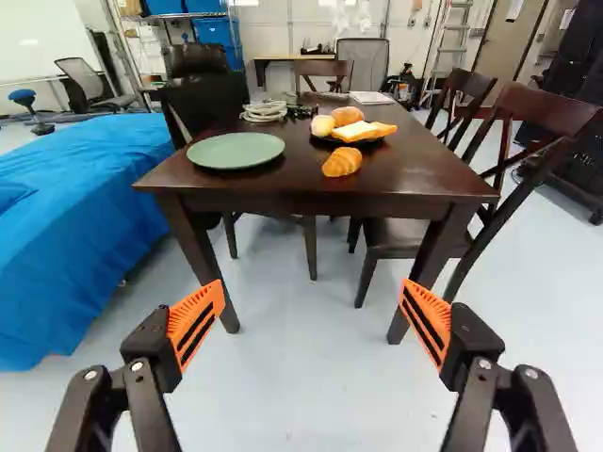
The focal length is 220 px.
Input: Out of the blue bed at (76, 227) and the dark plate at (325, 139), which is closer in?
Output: The dark plate, I think.
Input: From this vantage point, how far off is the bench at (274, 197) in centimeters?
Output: Its depth is about 49.4 centimeters.
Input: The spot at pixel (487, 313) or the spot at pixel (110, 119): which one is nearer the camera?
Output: Should be the spot at pixel (487, 313).
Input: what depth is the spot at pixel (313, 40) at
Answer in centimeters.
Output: Depth: 356.6 centimeters.
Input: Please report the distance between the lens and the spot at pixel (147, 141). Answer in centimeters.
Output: I'd say 126.6 centimeters.
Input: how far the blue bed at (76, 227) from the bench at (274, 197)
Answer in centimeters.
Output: Around 85.8 centimeters, point to point.
